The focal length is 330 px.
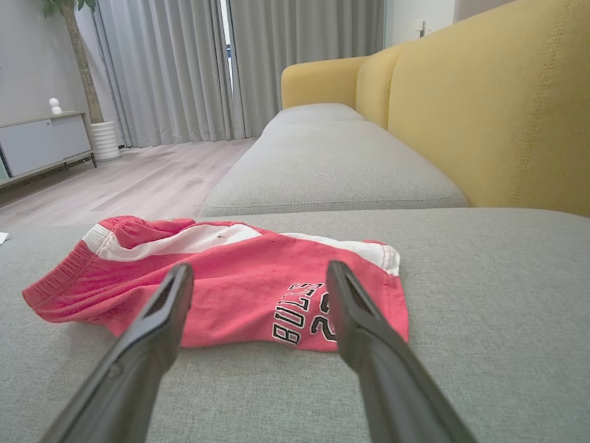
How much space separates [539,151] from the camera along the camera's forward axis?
0.58 m

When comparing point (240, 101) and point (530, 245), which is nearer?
point (530, 245)

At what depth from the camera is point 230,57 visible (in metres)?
3.52

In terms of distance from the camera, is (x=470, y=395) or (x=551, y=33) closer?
(x=470, y=395)

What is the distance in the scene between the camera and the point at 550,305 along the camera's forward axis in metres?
0.28

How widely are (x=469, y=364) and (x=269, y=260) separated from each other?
161 millimetres

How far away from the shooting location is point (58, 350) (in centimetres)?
23.6

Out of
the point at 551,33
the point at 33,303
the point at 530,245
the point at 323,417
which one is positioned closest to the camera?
the point at 323,417

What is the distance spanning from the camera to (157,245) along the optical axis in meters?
0.27

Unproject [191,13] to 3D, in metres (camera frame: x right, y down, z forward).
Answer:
(-1.055, -2.117, 3.360)

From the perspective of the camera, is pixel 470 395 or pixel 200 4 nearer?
pixel 470 395

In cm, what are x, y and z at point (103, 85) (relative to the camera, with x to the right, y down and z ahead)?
(-213.5, -153.3, 352.5)

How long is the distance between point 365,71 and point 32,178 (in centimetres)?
284.1

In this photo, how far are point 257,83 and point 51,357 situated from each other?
3.73 m

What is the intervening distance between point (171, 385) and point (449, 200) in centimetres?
61.6

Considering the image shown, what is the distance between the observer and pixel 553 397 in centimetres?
20.3

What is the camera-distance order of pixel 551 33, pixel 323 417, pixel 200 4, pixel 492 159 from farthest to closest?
pixel 200 4 → pixel 492 159 → pixel 551 33 → pixel 323 417

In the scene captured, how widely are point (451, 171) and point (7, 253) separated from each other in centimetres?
87.9

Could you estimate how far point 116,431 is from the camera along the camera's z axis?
2.06 inches

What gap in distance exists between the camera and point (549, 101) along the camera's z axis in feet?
1.81

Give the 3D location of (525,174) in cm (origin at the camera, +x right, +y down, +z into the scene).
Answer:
(38.6, -7.8, 60.2)

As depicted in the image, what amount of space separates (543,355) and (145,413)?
26.5 centimetres

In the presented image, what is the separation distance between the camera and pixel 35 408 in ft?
0.63
